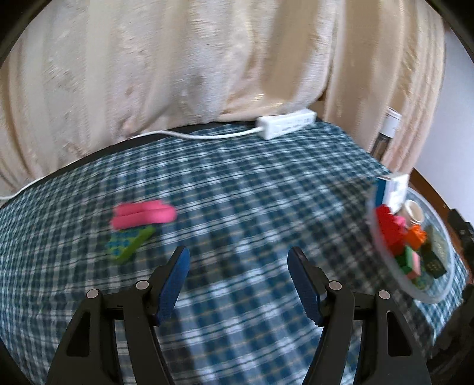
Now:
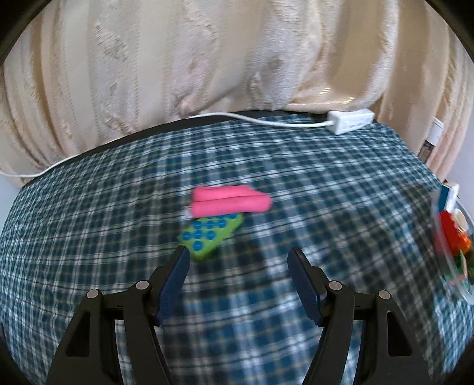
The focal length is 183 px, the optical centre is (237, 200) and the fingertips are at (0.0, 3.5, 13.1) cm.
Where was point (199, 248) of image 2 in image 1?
[117, 254]
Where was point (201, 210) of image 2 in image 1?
[119, 224]
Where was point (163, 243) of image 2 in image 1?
[98, 251]
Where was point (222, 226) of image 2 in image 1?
[134, 236]
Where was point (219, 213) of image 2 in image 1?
[131, 225]
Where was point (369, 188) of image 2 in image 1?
[290, 190]
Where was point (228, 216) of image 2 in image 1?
[140, 227]
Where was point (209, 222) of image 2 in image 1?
[125, 233]
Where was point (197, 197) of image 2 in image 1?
[117, 213]
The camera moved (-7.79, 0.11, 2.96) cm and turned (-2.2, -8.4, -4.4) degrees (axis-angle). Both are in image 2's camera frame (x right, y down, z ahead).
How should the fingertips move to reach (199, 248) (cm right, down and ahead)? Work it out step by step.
Match in image 1: (117, 254)
Lens distortion: too large to triangulate
Depth: about 15.5 cm
Right of the camera: about -3.4 cm
Down from the camera: about 4.2 cm
Offset = (right, down, depth) - fingertips = (-3.4, 4.2, 15.5) - (0.0, 3.5, 13.1) = (-3.4, 0.7, 2.4) cm
If I closed now, would that point be between the fingertips? no
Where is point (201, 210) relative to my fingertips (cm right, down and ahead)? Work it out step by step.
Match in image 1: (119, 224)
Lens distortion: too large to triangulate
Depth: about 16.8 cm
Right of the camera = (x - centre x) * depth / focal length = (201 - 237) * 16.8 / 183 = -3.3 cm
Down from the camera = (y - centre y) * depth / focal length = (210 - 200) * 16.8 / 183 = 0.9 cm
Offset = (right, down, depth) - fingertips = (-3.3, 0.9, 16.8) - (0.0, 3.5, 13.1) = (-3.3, -2.6, 3.7) cm
If I closed now, would that point be between the fingertips? no
